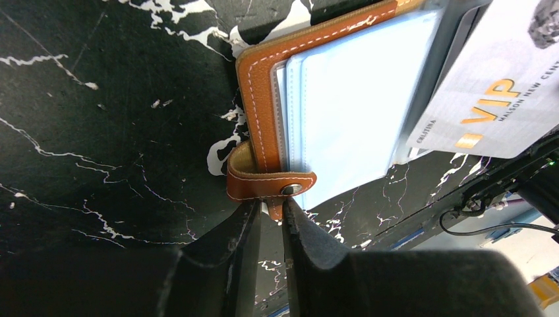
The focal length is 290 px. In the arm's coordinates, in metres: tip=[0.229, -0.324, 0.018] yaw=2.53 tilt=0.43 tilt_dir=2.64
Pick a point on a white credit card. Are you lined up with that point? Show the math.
White credit card: at (492, 111)
Where the gripper would land: (269, 195)
Gap right in the image: about 0.088 m
Gap up in the image: about 0.048 m
Image right, in the arm's axes = (cos(yaw), sin(yaw)) = (cos(2.53), sin(2.53)) = (-0.819, 0.574)
Image up, in the arm's axes = (-sin(yaw), cos(yaw)) = (-0.574, -0.819)
Move = gap right * image right + gap up * image up = 0.088 * (-0.819, 0.574) + 0.048 * (-0.574, -0.819) = (-0.100, 0.011) m
Target = tip + move = (0.229, -0.324) + (-0.100, 0.011) = (0.129, -0.313) m
Length of the move = sqrt((-0.100)^2 + 0.011^2) = 0.101 m
Lined up (within 0.02 m)? 0.101 >= 0.02, so no
